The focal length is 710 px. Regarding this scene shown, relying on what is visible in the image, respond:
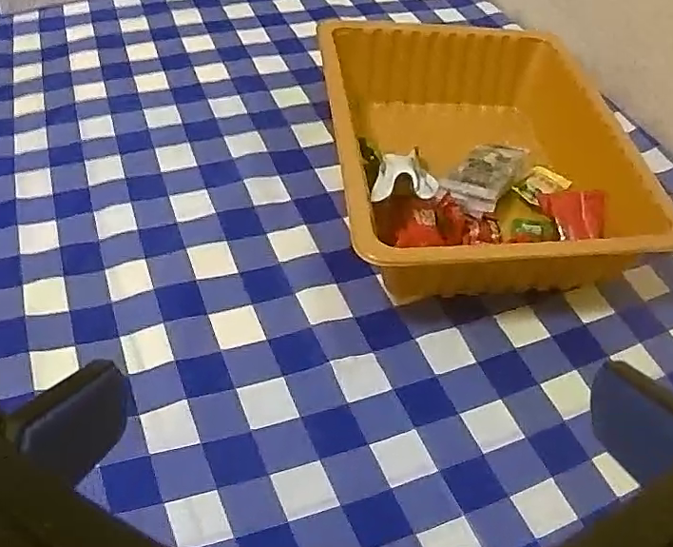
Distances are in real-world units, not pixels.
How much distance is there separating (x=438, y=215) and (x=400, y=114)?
149mm

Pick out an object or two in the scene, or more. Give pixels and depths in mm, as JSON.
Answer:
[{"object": "orange plastic tray", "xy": [627, 155], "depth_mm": 462}]

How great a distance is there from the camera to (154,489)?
0.338 metres

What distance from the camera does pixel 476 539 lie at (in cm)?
33.1

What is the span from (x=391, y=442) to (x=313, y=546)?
0.073 meters

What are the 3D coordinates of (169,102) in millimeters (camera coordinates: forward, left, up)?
(567, 140, 140)

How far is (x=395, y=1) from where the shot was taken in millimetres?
732

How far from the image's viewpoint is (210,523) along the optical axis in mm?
329

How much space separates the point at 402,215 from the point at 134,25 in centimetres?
36.9

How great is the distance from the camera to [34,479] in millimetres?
78

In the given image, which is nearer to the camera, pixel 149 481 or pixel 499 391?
pixel 149 481

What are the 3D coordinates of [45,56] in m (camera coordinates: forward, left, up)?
(0.602, 0.275, 0.196)

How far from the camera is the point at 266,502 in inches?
13.39

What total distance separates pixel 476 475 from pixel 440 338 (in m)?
0.093

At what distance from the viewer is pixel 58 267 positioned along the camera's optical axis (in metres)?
0.434

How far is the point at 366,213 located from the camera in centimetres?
39.6

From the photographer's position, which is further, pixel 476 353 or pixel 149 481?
pixel 476 353

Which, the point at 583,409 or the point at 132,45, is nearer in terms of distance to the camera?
the point at 583,409
